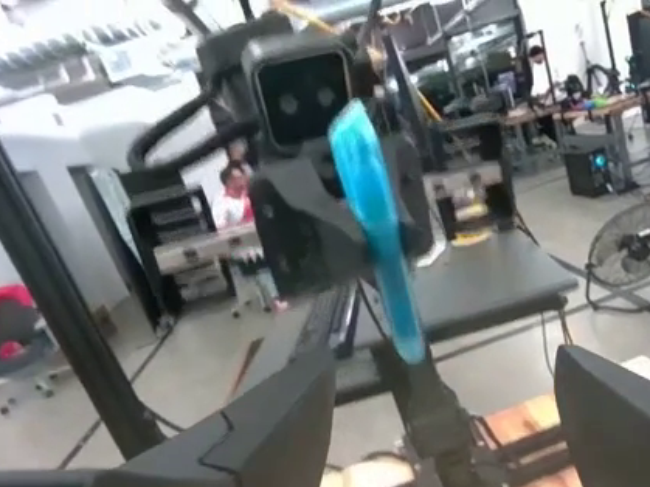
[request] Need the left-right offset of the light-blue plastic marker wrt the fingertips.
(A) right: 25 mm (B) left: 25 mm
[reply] B
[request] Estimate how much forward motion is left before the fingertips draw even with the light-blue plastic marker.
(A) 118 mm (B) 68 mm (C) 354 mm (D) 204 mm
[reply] B
